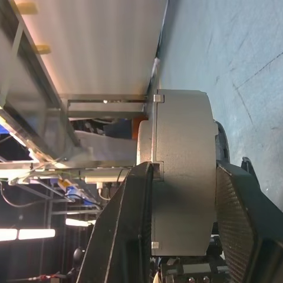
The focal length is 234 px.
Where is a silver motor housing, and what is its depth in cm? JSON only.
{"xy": [183, 171], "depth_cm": 9.0}
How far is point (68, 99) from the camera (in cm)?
107.0
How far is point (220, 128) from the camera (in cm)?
11.2
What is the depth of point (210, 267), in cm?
17.6
